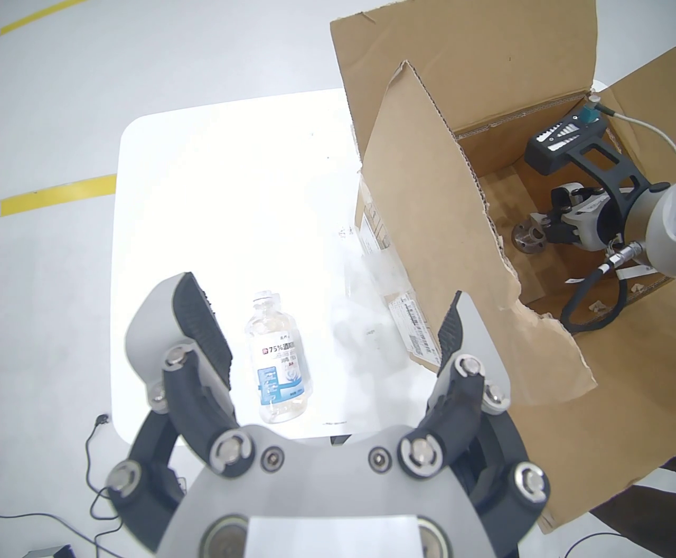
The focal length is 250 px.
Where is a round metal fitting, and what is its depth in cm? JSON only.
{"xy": [378, 456], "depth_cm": 6.2}
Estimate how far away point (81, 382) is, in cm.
99.9
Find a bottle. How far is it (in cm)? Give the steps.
Position in the image: (268, 332)
Edges: (262, 291), (286, 420)
Size in pixels = √((286 - 262)² + (420 - 291)²) = 131 px
True size ≈ 17.8 cm
Distance = focal length × true size / size in pixels = 250 × 17.8 / 131 = 34.0 cm
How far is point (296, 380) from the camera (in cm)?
34.3
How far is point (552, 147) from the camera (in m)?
0.23
